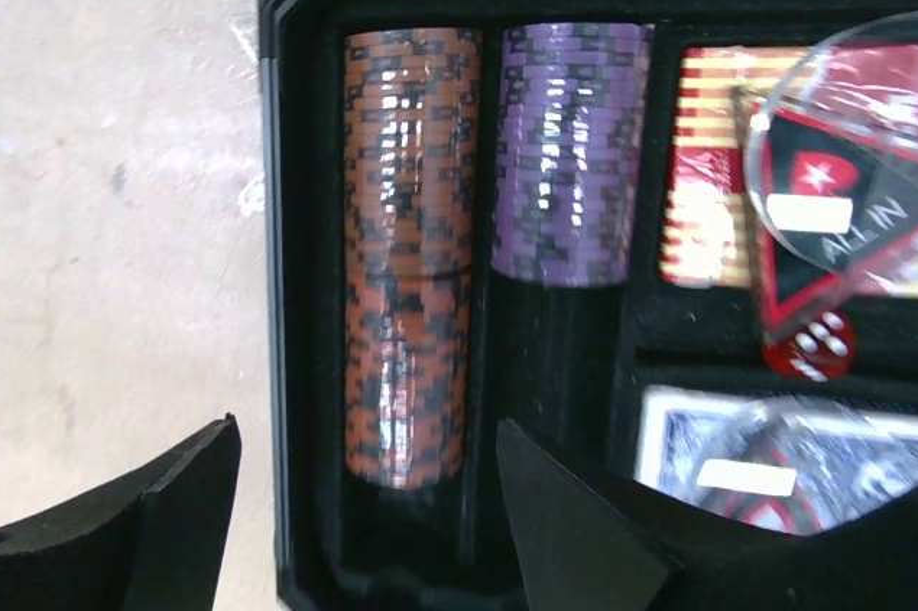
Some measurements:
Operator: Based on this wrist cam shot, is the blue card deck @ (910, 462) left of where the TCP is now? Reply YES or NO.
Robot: NO.
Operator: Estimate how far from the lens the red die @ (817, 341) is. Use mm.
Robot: 177 mm.
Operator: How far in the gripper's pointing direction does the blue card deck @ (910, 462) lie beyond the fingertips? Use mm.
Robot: 9 mm.
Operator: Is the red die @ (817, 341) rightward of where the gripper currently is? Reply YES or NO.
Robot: YES.
